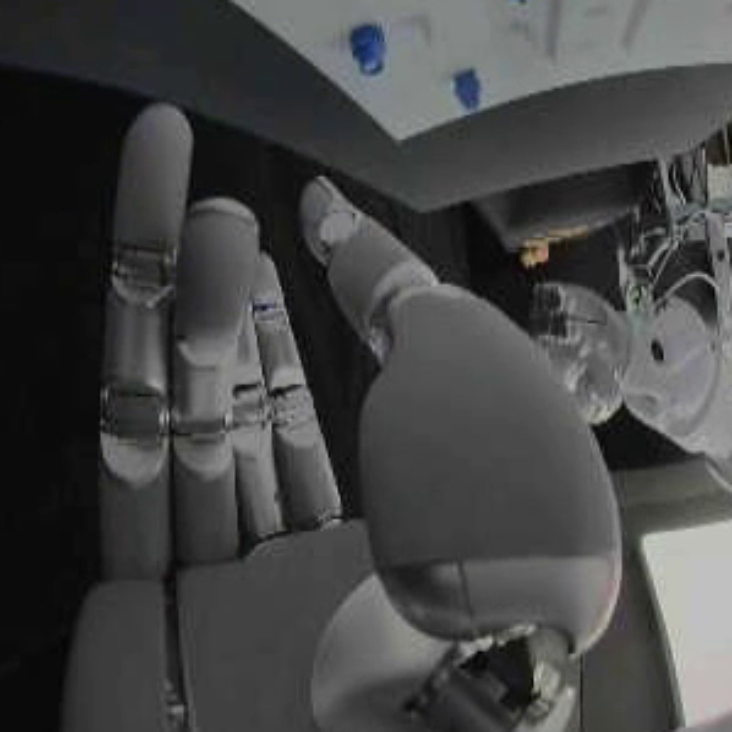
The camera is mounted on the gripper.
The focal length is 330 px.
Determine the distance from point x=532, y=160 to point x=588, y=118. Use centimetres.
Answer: 14.1 cm.
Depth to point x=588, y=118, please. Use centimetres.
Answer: 30.8 cm.
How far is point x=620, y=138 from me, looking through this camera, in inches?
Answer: 14.3 in.
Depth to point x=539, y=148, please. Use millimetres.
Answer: 401 mm.
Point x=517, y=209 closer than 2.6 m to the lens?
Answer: Yes.
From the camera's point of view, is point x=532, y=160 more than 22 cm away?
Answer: Yes.
